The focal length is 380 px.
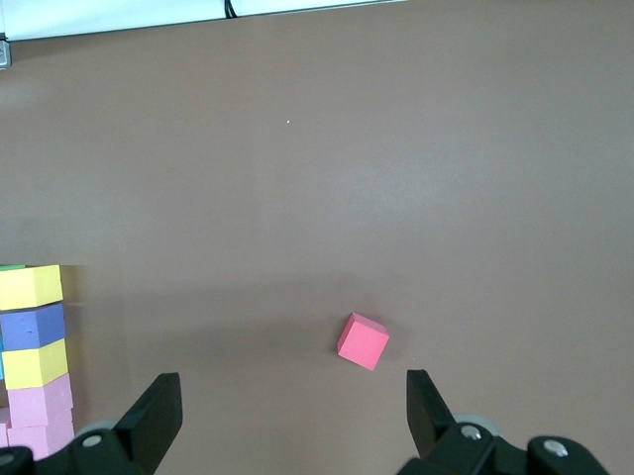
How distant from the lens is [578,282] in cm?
62.2

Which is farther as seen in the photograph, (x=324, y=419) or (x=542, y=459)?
(x=324, y=419)

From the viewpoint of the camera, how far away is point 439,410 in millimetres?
117

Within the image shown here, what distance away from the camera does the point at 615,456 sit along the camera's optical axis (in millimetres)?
630

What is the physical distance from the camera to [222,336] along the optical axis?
65.4 centimetres

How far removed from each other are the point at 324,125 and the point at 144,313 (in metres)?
0.44

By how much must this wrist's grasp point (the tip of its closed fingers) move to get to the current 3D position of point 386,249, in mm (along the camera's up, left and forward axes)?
(42, -122, 472)

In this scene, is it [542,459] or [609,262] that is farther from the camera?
[609,262]

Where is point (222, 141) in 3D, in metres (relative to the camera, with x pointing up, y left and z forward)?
(0.164, 0.162, 0.640)

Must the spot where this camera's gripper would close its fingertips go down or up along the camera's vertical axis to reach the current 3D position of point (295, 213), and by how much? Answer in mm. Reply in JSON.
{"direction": "up", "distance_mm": 103}

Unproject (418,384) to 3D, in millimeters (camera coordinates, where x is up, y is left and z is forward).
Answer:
(-52, -35, 135)

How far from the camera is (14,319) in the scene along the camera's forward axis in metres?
0.60

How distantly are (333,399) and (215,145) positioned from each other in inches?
18.59

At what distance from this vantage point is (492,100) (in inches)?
24.31

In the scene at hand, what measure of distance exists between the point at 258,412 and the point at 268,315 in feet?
0.56

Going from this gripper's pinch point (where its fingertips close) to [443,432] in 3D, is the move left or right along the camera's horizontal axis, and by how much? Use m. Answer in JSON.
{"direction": "right", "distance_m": 0.047}

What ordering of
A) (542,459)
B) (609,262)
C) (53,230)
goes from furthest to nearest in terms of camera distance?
(53,230)
(609,262)
(542,459)

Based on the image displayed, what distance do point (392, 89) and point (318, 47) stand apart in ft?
0.46

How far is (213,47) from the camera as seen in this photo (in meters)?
0.64

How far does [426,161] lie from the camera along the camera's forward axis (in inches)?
24.67

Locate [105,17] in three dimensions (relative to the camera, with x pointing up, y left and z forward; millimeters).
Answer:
(362, 349, 619)

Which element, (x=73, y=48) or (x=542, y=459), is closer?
(x=542, y=459)

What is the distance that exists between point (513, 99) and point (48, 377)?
34.75 inches

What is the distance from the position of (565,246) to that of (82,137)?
2.721 feet

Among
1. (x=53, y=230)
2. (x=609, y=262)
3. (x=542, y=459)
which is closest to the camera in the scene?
(x=542, y=459)

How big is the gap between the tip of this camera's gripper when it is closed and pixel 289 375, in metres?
0.52

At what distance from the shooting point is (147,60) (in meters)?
0.64
